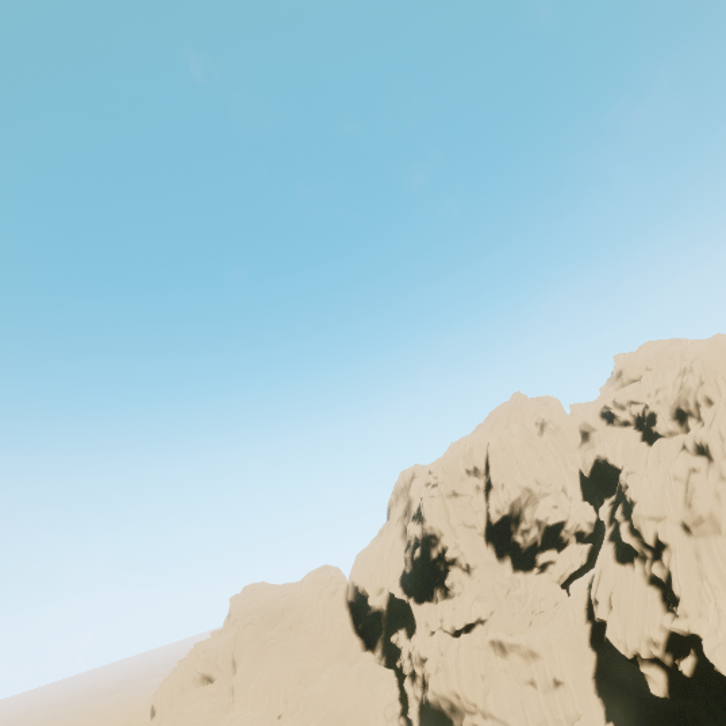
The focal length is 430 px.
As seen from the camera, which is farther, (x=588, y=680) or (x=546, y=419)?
(x=546, y=419)

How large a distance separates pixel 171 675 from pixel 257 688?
23792 mm

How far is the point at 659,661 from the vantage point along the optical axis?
123ft

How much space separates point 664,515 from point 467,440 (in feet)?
76.3

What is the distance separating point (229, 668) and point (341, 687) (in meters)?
22.2

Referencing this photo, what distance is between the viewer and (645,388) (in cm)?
6248

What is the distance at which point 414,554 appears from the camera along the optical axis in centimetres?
5873

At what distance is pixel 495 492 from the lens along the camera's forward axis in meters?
55.6

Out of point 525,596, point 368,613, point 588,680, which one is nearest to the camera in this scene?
point 588,680

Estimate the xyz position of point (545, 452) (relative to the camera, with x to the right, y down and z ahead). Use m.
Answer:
(25.83, 12.94, 62.52)

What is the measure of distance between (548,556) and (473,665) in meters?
18.3

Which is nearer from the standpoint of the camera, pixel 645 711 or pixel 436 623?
pixel 645 711

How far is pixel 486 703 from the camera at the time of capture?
4495 cm

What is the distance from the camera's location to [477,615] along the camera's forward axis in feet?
166

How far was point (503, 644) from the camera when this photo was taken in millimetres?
47111

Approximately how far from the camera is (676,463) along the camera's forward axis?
46639 mm

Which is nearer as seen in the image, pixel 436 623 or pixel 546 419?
pixel 436 623

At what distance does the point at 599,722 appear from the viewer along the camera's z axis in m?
41.3

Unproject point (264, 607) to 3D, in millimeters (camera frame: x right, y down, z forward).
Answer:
(-18086, 44841, 76858)

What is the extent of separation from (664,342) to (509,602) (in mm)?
49119

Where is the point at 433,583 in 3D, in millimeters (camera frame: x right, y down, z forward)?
(9284, 29640, 57502)

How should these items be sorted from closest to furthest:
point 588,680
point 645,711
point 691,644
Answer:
point 691,644, point 645,711, point 588,680

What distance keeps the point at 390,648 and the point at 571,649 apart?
31.1m
